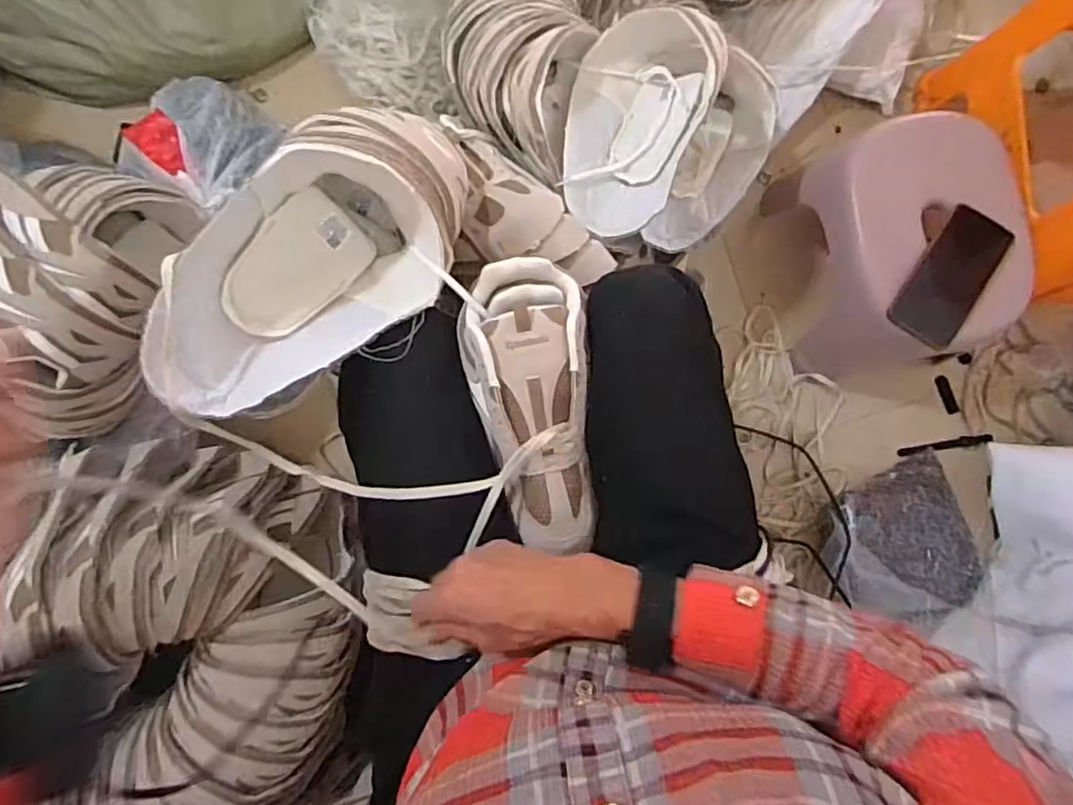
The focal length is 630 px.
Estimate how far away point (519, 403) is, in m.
0.498
